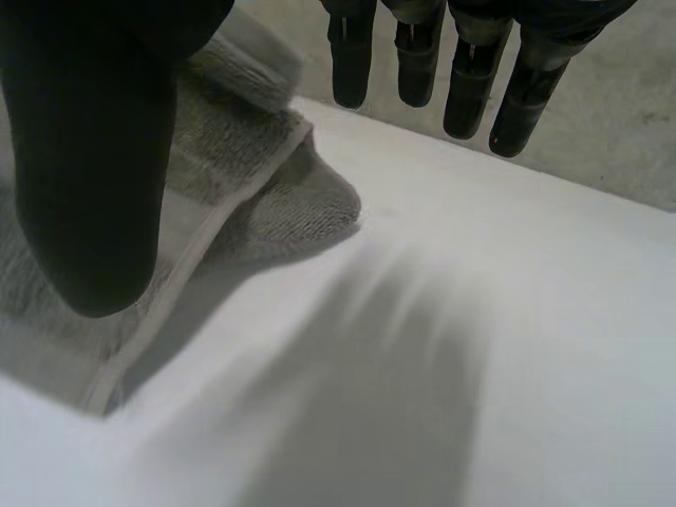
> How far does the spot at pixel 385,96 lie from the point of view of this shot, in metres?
I'd say 0.666 m.
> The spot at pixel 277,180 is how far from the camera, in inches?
About 9.8 in from the camera.
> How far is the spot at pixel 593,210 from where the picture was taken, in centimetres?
Around 49.1 cm.
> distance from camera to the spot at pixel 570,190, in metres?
Depth: 0.550 m.
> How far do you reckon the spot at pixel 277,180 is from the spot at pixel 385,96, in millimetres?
Approximately 480 mm.
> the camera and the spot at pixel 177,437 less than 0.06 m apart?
no
